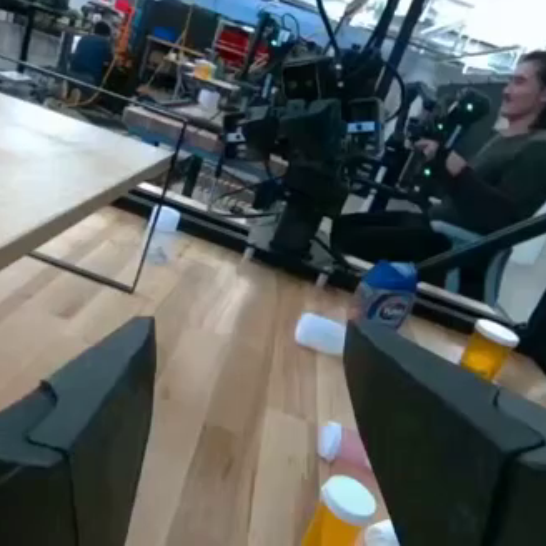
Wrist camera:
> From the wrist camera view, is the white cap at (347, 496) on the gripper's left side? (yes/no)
No.
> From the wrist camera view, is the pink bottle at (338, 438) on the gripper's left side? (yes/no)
No.
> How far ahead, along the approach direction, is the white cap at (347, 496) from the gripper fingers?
Close to 4.5 in.
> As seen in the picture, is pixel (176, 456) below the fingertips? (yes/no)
Yes.
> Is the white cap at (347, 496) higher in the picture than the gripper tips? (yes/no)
No.
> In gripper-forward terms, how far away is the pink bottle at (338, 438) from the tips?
8.9 in in the pointing direction.
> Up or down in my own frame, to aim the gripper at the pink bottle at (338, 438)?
It's down in the gripper's frame.
